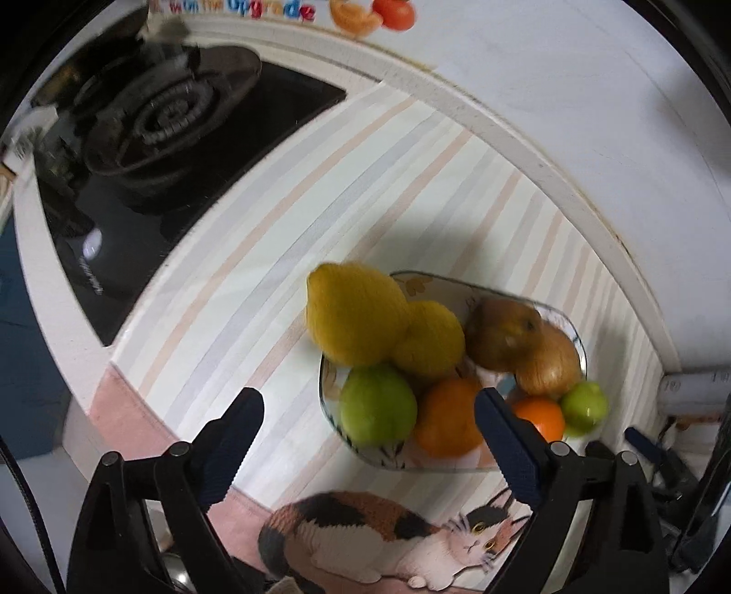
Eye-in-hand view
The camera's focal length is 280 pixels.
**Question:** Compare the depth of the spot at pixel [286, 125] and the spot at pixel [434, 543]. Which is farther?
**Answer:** the spot at pixel [286, 125]

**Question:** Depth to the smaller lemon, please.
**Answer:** 182 mm

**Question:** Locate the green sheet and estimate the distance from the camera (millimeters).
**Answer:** not in view

